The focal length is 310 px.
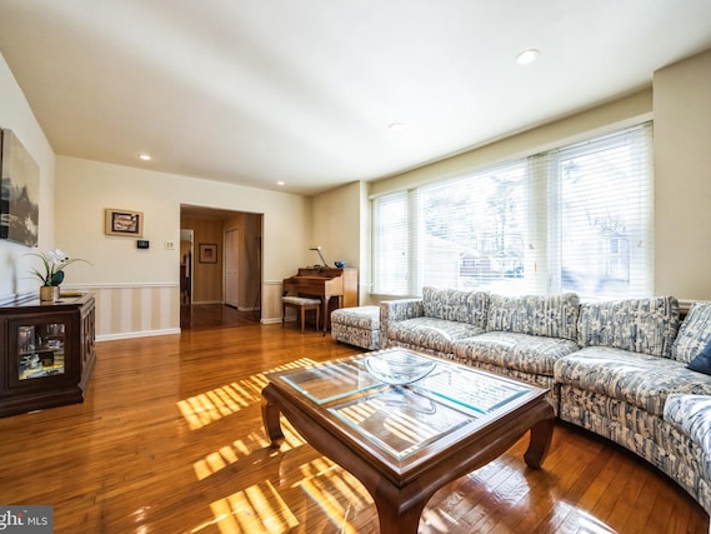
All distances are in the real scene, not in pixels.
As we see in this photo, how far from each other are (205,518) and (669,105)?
12.0 ft

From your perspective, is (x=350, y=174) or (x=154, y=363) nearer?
(x=154, y=363)

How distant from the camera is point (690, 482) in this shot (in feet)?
4.13

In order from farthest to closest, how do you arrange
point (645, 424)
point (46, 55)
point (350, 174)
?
point (350, 174) → point (46, 55) → point (645, 424)

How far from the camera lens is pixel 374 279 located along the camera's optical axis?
5.06 metres

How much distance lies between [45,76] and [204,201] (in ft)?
8.82

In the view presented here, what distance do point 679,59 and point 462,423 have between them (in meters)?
2.84

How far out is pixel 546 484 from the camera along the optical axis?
1414mm

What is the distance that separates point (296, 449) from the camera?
1.73m

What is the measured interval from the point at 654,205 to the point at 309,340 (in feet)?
12.6

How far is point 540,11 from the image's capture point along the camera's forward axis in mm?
1668

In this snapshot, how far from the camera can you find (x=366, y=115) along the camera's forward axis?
2.87 m

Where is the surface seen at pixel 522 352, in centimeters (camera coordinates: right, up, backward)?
(118, -60, -213)

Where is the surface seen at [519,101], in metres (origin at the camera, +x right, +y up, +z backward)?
(1.39, 1.40, -2.57)

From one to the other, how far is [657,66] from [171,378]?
14.9ft

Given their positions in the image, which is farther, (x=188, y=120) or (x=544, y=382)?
(x=188, y=120)

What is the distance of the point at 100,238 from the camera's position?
14.1 feet

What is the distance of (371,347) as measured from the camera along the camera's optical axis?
3.65m

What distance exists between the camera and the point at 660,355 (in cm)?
191

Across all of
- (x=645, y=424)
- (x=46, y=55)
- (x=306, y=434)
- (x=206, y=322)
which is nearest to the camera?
(x=306, y=434)

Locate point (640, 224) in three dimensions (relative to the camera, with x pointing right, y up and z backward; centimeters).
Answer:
(229, 34, -240)

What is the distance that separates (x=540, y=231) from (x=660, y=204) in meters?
0.92

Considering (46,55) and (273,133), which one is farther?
(273,133)
